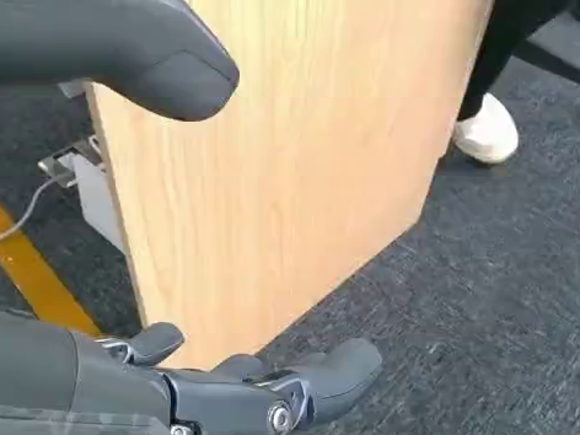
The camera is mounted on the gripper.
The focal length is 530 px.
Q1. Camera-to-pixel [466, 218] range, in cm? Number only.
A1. 112.3

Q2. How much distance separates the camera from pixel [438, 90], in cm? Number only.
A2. 81.4

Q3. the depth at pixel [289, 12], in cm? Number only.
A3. 48.3

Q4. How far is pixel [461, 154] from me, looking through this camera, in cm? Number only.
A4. 127.6

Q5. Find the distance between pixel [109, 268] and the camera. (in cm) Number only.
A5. 97.4

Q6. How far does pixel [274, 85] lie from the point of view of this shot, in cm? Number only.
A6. 52.4

